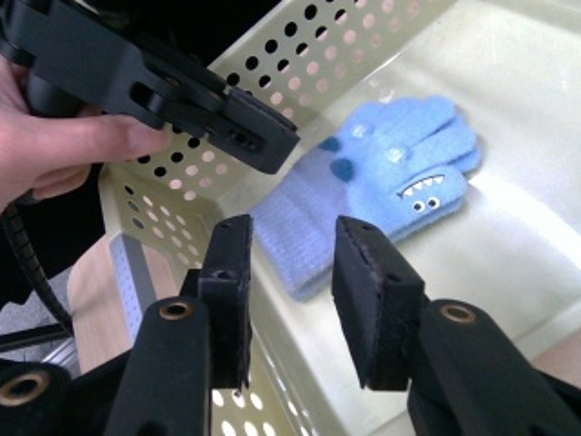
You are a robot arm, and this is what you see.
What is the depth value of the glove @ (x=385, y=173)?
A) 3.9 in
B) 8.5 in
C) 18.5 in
B
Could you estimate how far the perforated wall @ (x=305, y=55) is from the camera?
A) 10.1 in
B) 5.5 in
A
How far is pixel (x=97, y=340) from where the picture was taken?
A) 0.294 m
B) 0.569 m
A
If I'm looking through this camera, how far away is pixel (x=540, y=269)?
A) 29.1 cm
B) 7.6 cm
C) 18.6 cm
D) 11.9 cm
C
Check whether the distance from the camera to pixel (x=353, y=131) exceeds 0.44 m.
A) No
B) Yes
A
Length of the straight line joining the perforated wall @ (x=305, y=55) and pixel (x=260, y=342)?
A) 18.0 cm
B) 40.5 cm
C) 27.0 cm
A
